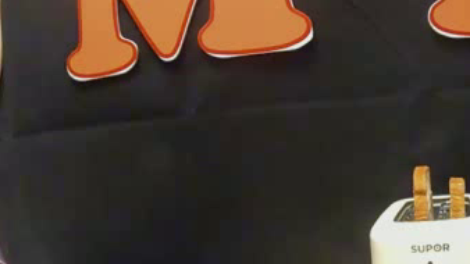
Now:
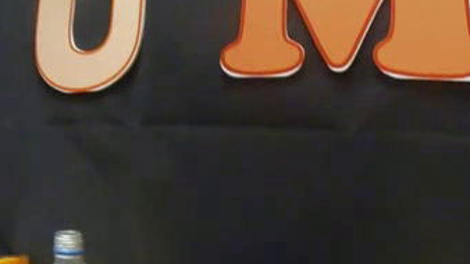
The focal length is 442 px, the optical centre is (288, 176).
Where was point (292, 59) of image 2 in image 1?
[127, 55]
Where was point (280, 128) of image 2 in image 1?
[126, 122]
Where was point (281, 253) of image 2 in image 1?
[152, 238]
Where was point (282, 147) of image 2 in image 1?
[132, 140]
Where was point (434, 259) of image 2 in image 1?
[293, 226]
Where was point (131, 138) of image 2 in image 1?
[7, 151]
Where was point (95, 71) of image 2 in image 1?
out of view
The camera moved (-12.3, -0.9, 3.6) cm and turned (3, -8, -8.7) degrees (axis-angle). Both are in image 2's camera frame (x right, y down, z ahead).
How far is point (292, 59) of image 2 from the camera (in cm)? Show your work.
In image 1: (127, 55)
Lens distortion: too large to triangulate
Depth ≈ 58.1 cm
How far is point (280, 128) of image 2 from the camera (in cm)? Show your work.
In image 1: (126, 122)
Lens distortion: too large to triangulate
Depth ≈ 60.2 cm
